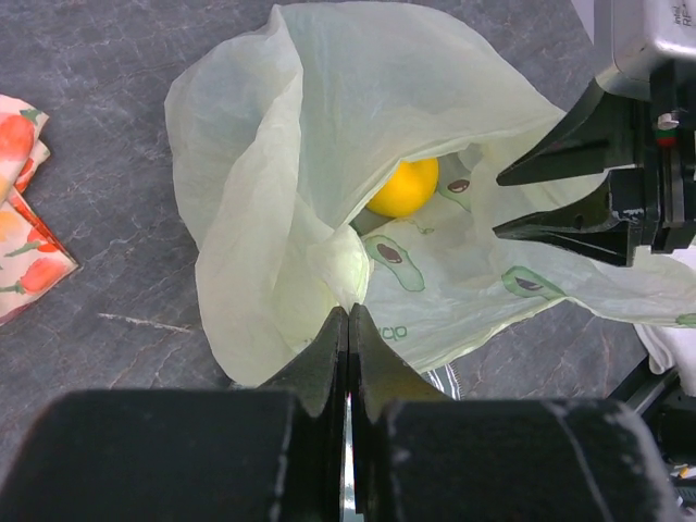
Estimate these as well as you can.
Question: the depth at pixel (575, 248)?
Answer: about 253 millimeters

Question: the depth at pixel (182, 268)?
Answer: about 341 millimeters

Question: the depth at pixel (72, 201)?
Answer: about 318 millimeters

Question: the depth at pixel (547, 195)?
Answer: about 319 millimeters

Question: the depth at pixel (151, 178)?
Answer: about 346 millimeters

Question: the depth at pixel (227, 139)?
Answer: about 317 millimeters

